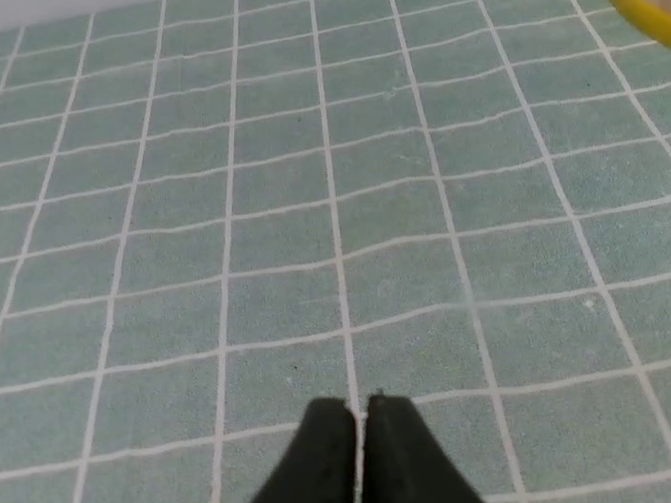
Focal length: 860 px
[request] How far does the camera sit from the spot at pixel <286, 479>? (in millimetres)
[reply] 91 millimetres
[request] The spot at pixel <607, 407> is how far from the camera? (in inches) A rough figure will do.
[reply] 11 inches
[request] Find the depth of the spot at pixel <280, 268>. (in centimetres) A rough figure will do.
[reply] 35 centimetres
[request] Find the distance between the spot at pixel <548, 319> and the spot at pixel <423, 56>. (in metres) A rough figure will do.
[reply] 0.20 metres
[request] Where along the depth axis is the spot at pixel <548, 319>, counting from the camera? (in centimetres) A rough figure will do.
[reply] 31 centimetres
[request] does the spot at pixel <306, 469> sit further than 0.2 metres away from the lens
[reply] no
